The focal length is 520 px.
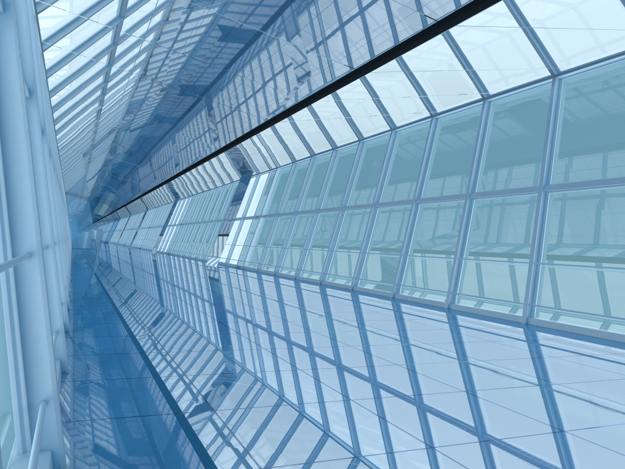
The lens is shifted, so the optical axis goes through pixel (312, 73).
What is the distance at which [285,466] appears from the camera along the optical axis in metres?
2.56

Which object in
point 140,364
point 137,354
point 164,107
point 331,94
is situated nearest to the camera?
point 140,364

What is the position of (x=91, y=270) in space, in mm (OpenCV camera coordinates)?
(-7010, 6252, 16372)

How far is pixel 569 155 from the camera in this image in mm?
50986

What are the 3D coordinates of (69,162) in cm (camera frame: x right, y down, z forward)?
(-997, 367, 2123)

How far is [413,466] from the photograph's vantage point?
263cm

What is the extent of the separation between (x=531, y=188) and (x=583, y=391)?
5.67 m

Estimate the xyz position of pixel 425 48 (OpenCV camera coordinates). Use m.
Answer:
(1.49, -0.33, 6.84)

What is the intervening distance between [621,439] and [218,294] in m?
8.99

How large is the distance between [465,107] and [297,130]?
416cm

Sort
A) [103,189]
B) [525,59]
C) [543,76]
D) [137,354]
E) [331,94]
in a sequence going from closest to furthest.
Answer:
[137,354] → [525,59] → [331,94] → [543,76] → [103,189]

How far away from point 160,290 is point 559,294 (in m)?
45.6

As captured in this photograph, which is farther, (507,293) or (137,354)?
(507,293)

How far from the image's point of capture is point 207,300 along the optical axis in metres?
9.58

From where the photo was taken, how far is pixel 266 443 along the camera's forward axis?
284 centimetres

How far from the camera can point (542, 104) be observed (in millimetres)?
52180

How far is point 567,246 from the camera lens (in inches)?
1879

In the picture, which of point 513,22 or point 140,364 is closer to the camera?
point 140,364

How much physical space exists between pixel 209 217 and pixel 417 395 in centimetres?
5230

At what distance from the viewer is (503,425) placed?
333 centimetres

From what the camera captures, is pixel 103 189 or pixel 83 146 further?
pixel 103 189

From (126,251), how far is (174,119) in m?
32.3

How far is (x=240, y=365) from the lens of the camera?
463cm
